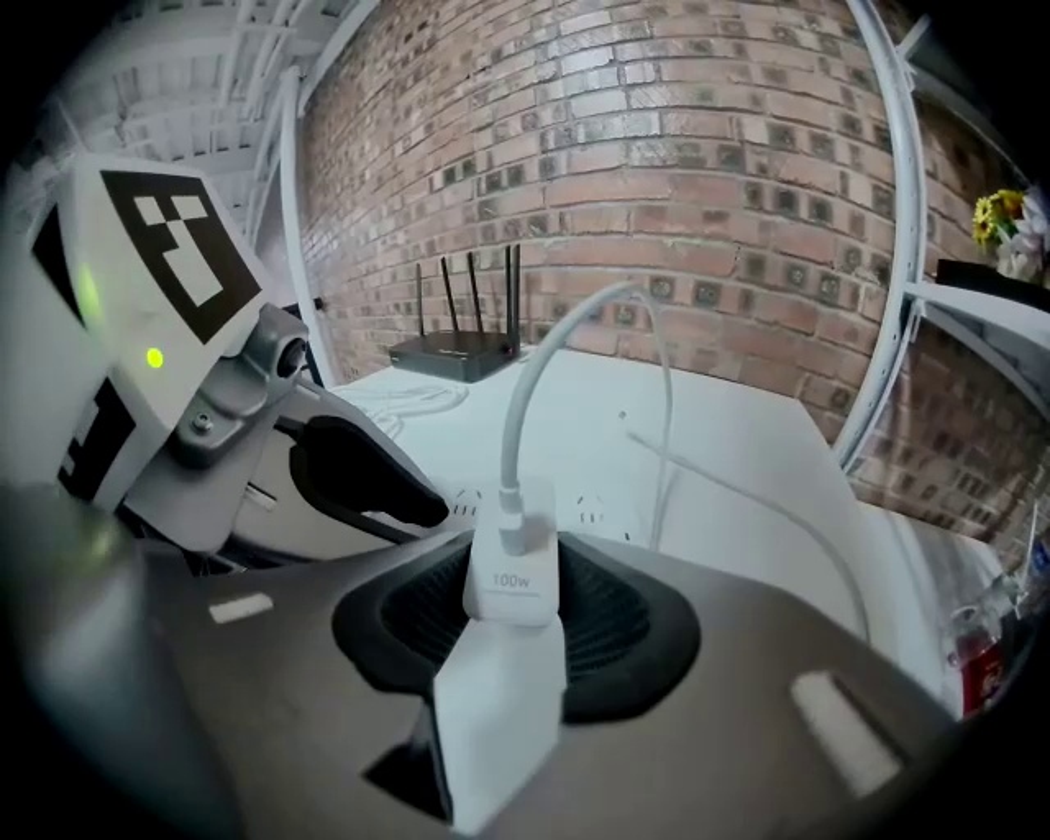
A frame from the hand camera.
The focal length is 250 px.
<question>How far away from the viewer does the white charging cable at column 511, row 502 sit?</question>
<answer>Roughly 6.8 cm.</answer>
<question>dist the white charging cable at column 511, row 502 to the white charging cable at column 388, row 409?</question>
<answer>The distance is about 32.0 cm.</answer>
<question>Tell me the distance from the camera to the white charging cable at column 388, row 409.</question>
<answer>Depth: 32.7 cm.</answer>
